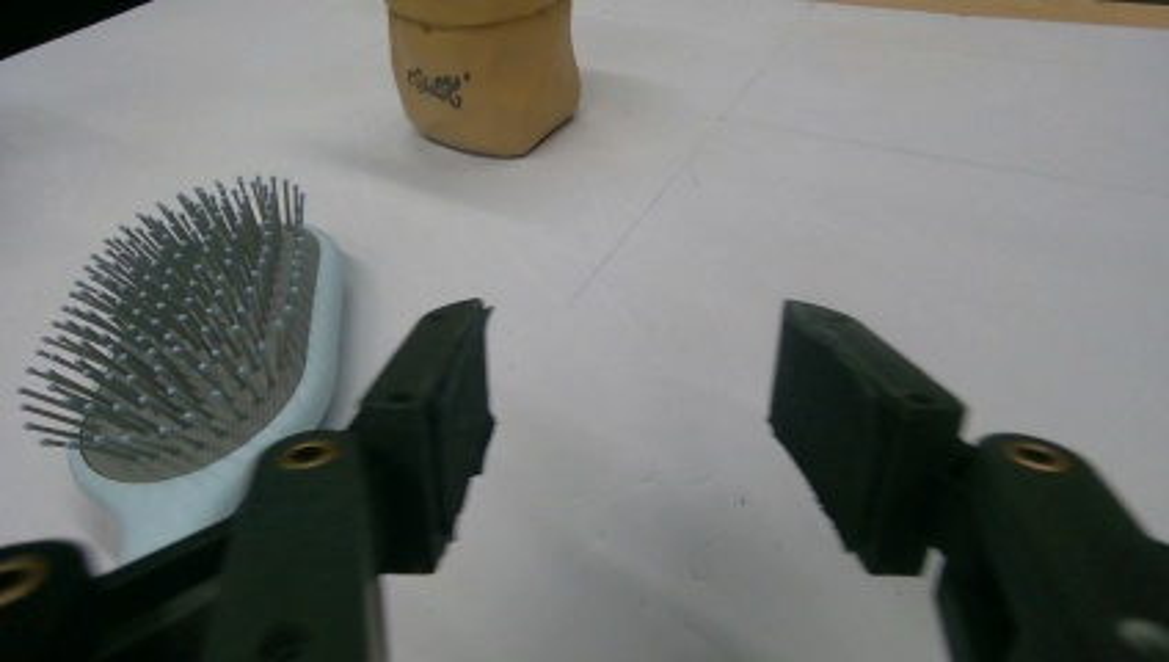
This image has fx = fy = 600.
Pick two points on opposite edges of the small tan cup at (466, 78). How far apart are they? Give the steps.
Physical span: about 8.2 cm
Endpoints: (395, 78), (577, 78)
Span in the image = 577 - 395 = 182 px
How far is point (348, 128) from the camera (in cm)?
30.7
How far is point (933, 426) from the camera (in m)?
0.072
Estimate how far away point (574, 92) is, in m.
0.278
